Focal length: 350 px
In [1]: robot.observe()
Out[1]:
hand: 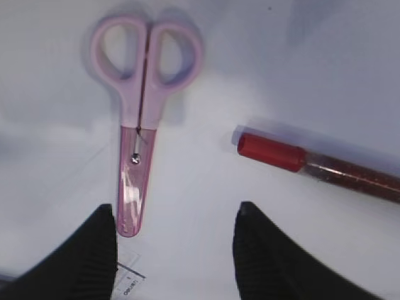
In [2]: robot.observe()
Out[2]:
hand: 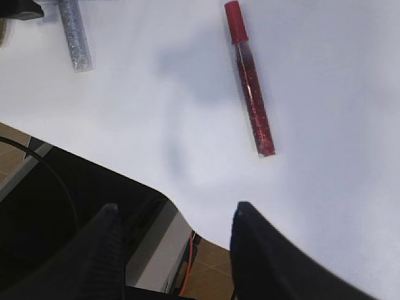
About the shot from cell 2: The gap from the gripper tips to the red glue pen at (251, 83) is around 0.19 metres.
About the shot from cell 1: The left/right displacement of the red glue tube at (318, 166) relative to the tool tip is 0.08 metres to the right.
